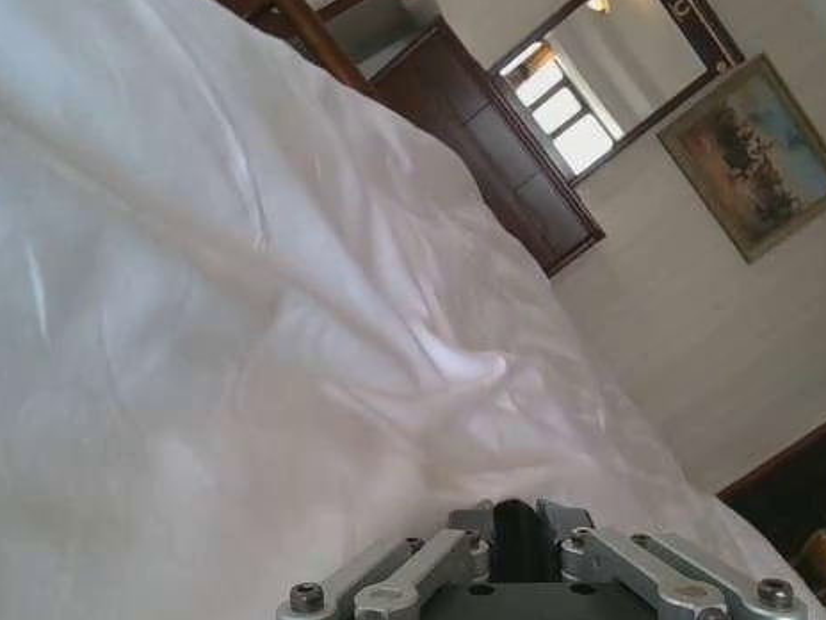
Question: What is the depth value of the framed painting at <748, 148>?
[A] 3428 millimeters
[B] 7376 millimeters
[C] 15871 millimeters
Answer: A

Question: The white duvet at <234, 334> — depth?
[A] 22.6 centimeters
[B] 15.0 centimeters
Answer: A

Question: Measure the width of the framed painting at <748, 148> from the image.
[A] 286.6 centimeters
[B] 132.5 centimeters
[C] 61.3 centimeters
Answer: C

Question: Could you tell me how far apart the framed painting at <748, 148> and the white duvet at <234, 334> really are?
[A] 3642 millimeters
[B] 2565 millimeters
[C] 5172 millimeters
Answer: A

